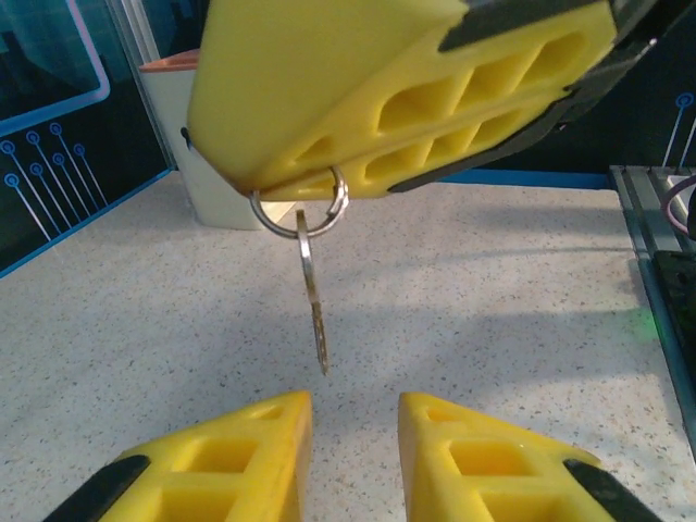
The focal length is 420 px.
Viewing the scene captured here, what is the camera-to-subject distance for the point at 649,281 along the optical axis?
1.240 feet

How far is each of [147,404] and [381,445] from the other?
0.188m

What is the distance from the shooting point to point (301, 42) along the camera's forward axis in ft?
0.168

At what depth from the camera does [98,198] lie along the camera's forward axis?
26.93 inches

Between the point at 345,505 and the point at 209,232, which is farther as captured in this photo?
the point at 209,232

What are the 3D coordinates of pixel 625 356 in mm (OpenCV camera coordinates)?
(210, 72, 316)

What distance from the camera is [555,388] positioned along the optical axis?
0.301 metres

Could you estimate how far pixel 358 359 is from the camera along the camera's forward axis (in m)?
0.347

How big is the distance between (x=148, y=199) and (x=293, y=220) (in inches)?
10.88

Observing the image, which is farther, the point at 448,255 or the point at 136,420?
the point at 448,255

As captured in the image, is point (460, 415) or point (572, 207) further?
point (572, 207)

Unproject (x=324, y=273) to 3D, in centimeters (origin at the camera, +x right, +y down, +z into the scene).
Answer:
(-2.5, 1.4, 45.0)

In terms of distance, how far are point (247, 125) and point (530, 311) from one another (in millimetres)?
360

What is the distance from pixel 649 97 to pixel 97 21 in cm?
78.9

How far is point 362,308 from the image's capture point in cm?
39.8

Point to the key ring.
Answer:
[262, 212]

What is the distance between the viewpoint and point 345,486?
0.858ft

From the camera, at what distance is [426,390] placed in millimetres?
312
